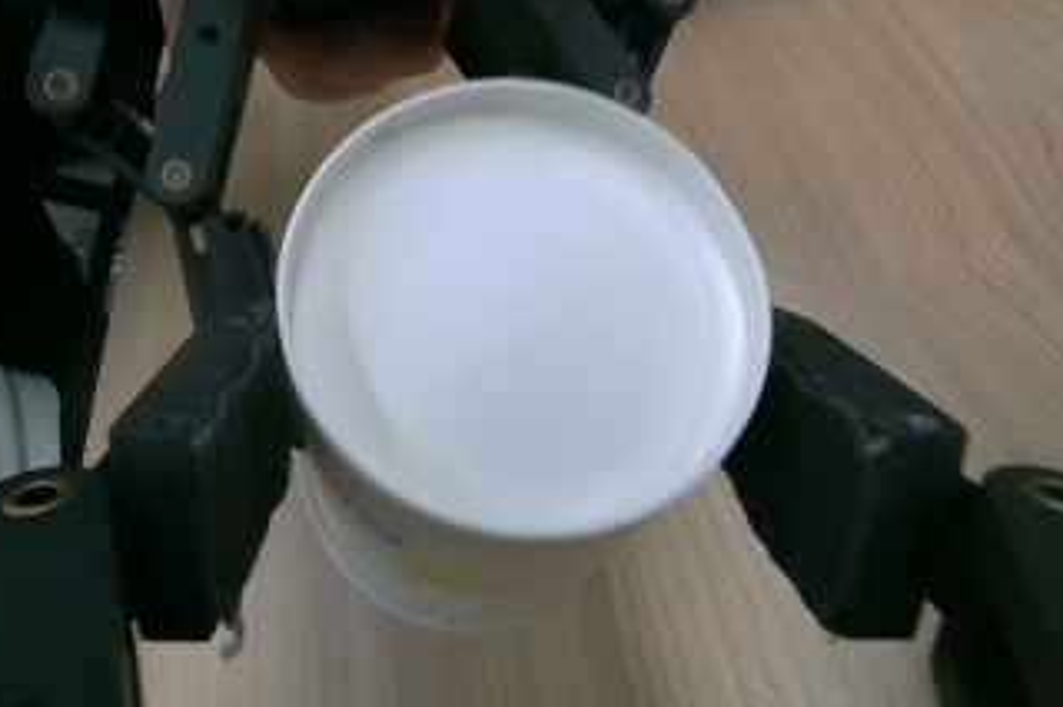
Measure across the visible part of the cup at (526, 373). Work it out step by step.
Actual size ≈ 5.6 cm
Opposite edges: (337, 152), (650, 517)
Apparent size = sqrt((650 - 337)^2 + (517 - 152)^2) = 481 px
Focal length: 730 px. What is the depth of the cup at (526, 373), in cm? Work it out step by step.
Depth = focal length * actual size / apparent size = 730 * 5.6 / 481 = 8.5 cm
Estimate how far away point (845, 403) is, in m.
0.074
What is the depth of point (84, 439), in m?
0.327
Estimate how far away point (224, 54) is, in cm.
11.9
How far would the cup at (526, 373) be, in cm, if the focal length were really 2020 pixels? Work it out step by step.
Depth = focal length * actual size / apparent size = 2020 * 5.6 / 481 = 23.5 cm
